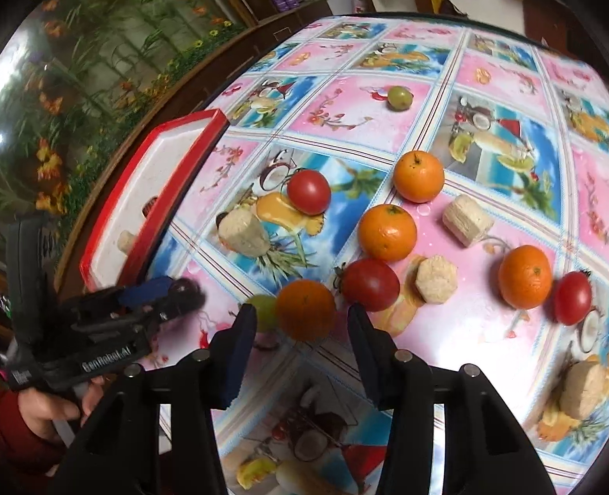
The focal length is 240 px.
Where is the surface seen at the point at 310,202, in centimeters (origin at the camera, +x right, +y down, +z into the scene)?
(0.4, -3.1, 16.6)

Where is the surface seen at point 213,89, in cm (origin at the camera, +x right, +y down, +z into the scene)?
(-45.4, -79.7, 95.0)

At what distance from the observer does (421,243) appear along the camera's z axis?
14.3cm

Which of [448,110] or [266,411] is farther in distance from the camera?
[448,110]

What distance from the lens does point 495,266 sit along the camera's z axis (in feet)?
0.381

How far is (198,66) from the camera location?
2.739 feet

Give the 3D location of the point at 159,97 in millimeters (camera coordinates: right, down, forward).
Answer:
(-657, -688, 788)

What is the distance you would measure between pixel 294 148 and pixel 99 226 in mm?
366

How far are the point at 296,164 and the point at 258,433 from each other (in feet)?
0.733

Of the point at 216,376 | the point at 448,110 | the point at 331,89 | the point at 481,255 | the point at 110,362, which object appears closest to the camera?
the point at 216,376

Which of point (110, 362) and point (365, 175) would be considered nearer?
point (110, 362)

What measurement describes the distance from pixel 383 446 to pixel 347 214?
158 millimetres

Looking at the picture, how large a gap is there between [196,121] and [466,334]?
0.420 metres

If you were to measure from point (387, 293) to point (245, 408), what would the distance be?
123 millimetres

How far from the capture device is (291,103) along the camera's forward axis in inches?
10.51

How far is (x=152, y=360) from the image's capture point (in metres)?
0.178

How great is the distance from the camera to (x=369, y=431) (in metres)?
0.106

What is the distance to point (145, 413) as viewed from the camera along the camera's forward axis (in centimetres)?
4.6

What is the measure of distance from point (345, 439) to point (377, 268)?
0.343 feet

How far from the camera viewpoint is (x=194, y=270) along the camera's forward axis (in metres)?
0.211

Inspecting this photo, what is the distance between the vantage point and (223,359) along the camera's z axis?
76 millimetres

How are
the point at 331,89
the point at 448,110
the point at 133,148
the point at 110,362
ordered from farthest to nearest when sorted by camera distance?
the point at 133,148, the point at 331,89, the point at 448,110, the point at 110,362

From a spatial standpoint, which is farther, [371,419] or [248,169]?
[248,169]
